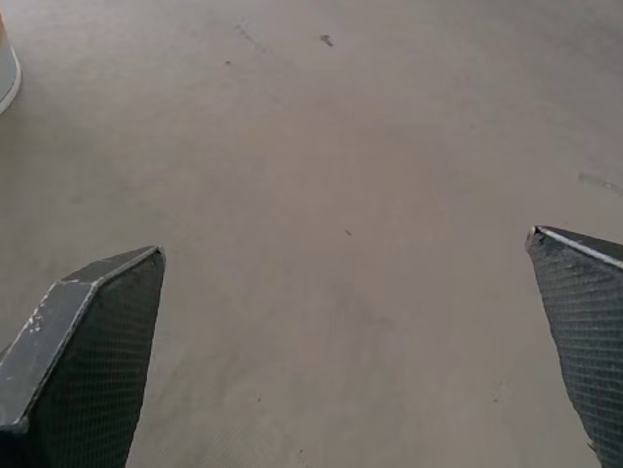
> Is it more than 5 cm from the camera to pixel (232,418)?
yes
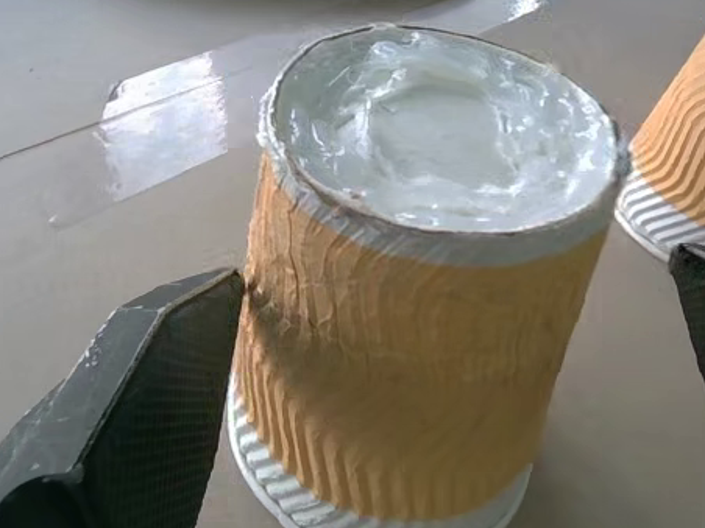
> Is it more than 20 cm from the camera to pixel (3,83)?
yes
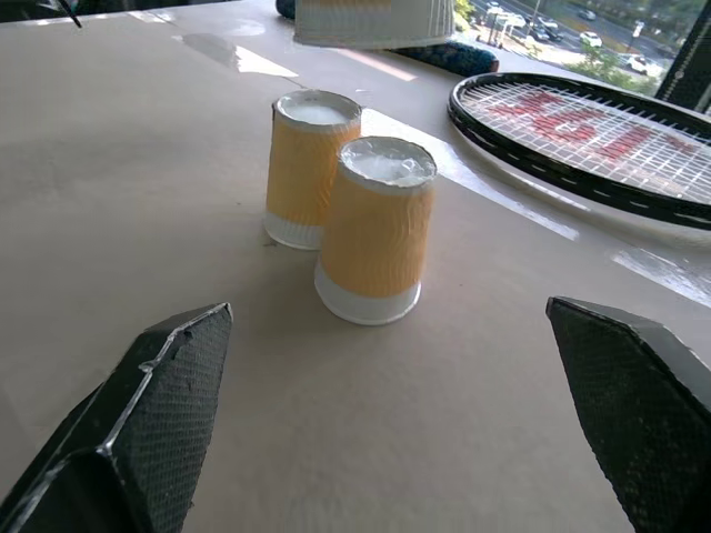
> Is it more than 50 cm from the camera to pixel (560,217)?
no
